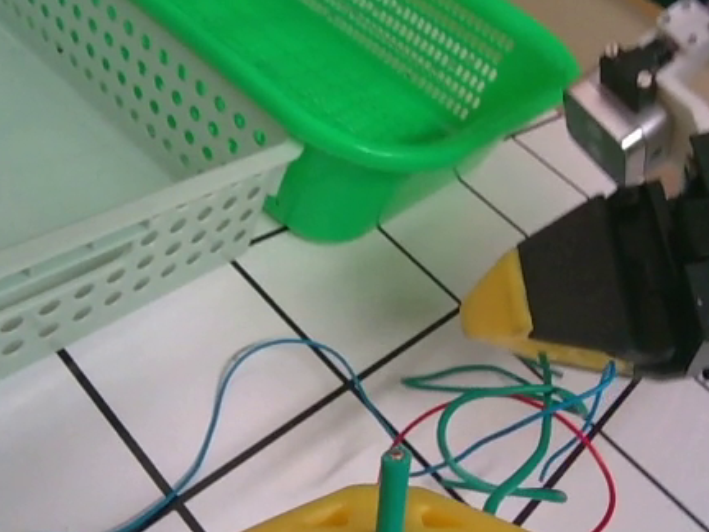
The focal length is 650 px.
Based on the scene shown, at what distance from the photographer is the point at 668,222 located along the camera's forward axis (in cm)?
21.2

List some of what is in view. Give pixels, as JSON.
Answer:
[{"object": "green cable", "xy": [389, 496]}]

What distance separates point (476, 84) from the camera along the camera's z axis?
0.492 metres

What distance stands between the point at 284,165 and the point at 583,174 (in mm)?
327

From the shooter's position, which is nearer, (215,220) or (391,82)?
(215,220)

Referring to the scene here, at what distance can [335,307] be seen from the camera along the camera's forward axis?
0.350 m

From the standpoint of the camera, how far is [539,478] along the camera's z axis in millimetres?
312

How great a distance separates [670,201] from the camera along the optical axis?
8.37 inches

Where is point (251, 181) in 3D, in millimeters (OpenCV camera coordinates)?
(-47, -39, 300)

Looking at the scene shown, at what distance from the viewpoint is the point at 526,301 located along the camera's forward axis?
0.750 ft

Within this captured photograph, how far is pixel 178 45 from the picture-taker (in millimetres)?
328

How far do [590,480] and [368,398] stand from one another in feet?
0.396

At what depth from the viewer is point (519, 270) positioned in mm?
233

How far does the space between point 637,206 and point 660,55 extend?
62mm

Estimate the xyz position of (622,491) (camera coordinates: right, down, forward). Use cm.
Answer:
(13.7, 11.5, 32.2)

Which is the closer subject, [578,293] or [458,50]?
[578,293]

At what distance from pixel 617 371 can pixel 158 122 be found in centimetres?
26.9

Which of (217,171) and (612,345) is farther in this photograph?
(217,171)
